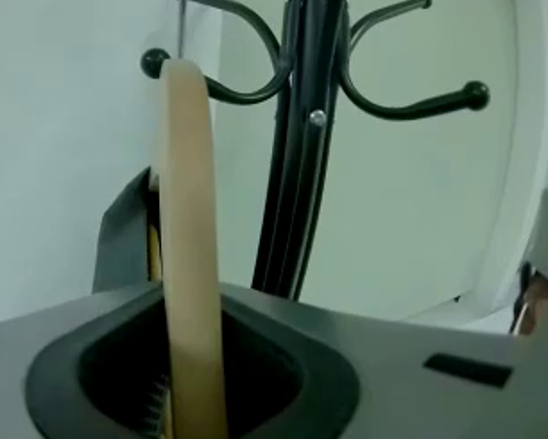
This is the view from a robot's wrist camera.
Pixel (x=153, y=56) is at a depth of 14.0 cm.
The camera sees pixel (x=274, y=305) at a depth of 9.5 cm.
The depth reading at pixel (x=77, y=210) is 38.3 cm.
